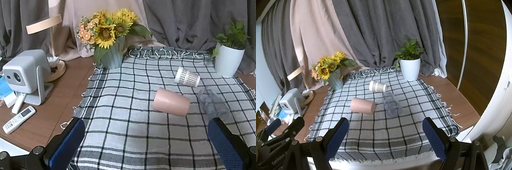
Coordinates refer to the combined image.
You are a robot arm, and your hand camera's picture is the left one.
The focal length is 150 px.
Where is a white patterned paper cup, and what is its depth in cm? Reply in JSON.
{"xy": [187, 77], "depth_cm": 55.8}
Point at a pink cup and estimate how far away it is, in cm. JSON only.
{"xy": [170, 102], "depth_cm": 43.5}
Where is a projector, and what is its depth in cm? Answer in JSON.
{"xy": [24, 74], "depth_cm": 38.0}
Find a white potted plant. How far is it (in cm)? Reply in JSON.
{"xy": [229, 60], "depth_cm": 59.1}
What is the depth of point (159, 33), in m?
0.79
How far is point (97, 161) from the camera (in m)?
0.32
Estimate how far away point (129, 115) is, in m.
0.46
